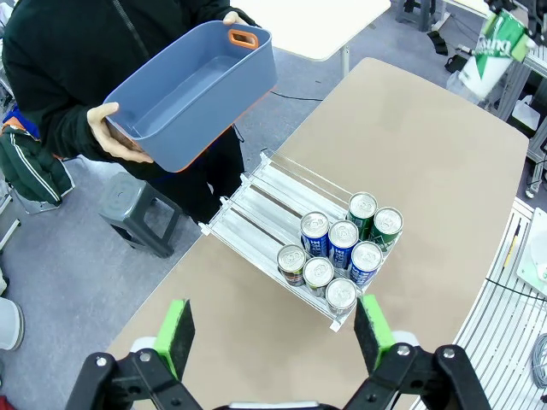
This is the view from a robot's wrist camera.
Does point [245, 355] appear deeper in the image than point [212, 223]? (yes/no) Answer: No
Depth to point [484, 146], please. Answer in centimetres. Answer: 69.0 centimetres
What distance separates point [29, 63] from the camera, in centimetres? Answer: 41.6 centimetres
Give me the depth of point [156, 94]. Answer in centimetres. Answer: 55.4 centimetres
